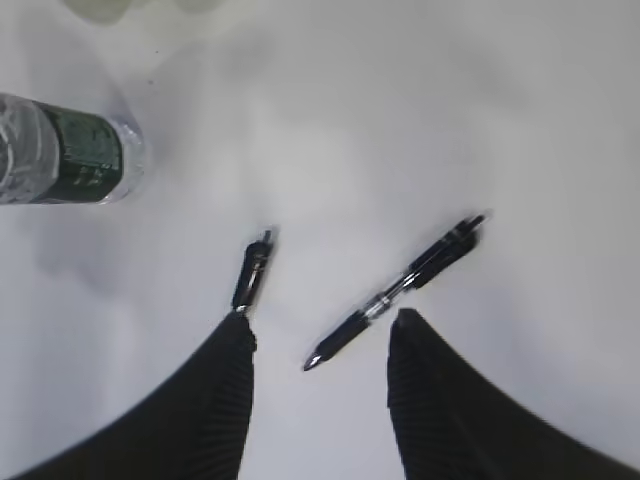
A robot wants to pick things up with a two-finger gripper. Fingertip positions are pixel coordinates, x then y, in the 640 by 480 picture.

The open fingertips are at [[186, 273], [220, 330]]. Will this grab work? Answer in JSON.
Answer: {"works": false, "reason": "misses"}

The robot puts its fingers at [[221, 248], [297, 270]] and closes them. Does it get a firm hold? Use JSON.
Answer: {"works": true}

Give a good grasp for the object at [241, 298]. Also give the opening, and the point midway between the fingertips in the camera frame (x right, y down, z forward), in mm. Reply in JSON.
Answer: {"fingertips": [[231, 257], [281, 276]], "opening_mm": 38, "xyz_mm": [-43, 30, 323]}

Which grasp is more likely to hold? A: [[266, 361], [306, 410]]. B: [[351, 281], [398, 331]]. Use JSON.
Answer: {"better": "B", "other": "misses"}

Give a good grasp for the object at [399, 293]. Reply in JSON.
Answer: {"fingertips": [[370, 274], [406, 318]]}

